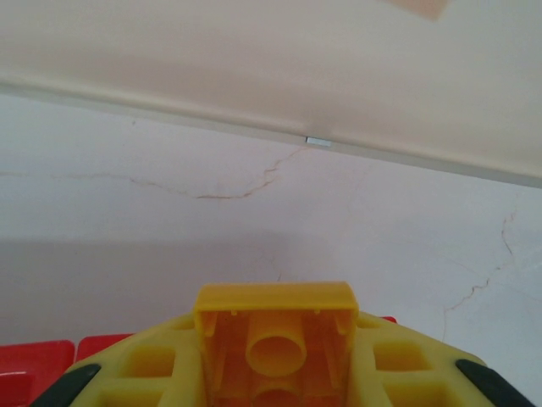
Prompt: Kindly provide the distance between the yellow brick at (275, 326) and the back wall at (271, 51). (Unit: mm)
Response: 228 millimetres

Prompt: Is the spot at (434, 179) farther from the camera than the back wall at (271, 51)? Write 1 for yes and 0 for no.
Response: 1

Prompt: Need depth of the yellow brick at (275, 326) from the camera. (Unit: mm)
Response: Maybe 68 millimetres.

